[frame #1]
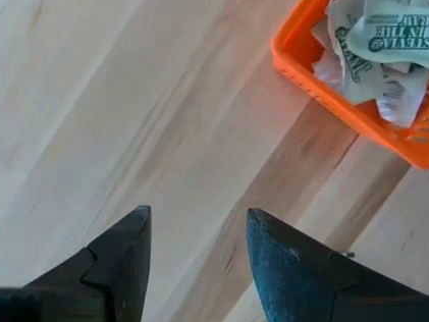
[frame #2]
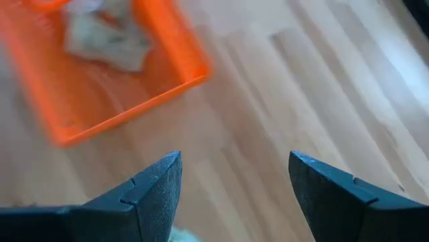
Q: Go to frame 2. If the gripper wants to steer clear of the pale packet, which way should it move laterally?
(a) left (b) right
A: b
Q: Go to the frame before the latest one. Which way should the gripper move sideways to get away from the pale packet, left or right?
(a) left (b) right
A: a
